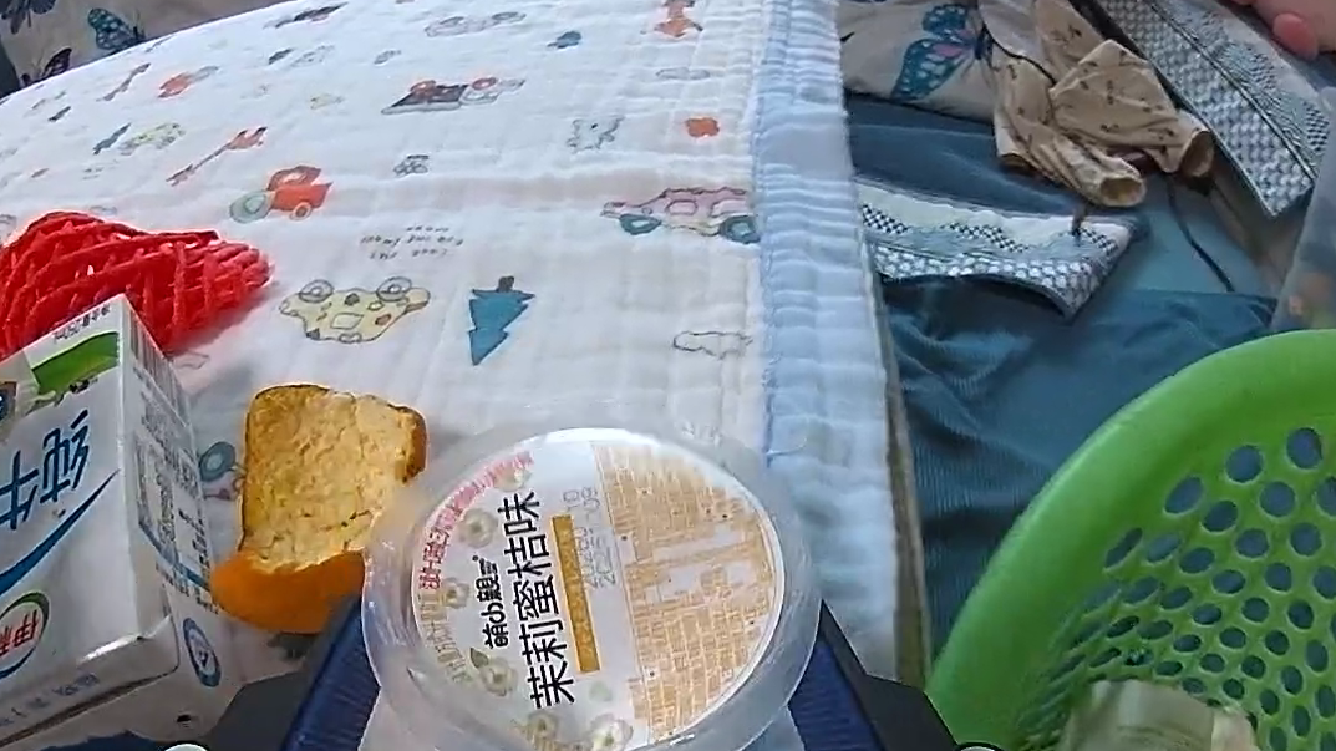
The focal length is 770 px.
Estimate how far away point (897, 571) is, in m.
0.141
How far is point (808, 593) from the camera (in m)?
0.108
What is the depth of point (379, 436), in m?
0.159
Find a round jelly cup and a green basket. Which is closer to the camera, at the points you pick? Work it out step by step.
Round jelly cup: at (411, 675), depth ≈ 10.7 cm
Green basket: at (1199, 557), depth ≈ 15.7 cm
Comparison: 10.7 < 15.7
Closer to the camera: round jelly cup
